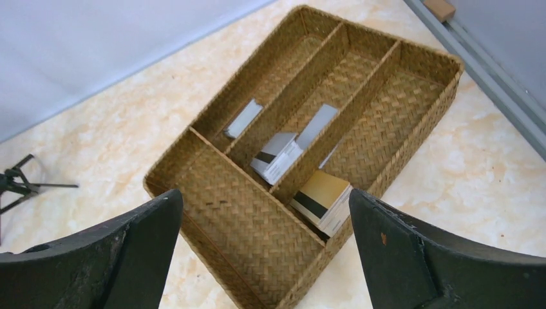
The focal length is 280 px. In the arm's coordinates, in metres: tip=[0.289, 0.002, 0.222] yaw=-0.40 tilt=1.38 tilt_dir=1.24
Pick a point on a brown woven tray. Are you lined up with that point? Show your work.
Brown woven tray: at (328, 61)
Where the gripper would land if lowered straight down: (319, 244)
Gap right in the picture ≈ 0.031 m
Gap up in the picture ≈ 0.262 m
Picture right, in the arm's axes = (cos(yaw), sin(yaw)) = (cos(-0.40), sin(-0.40)) = (0.921, -0.389)
Picture up, in the arm's axes = (-sin(yaw), cos(yaw)) = (0.389, 0.921)
Move = gap right · picture right + gap up · picture up = 0.031 · (0.921, -0.389) + 0.262 · (0.389, 0.921) = (0.130, 0.229) m
Target = tip + move = (0.289, 0.002) + (0.130, 0.229) = (0.419, 0.231) m
Distance to move = √(0.130² + 0.229²) = 0.263 m
Lined up (within 0.02 m)? 0.263 ≥ 0.02, so no
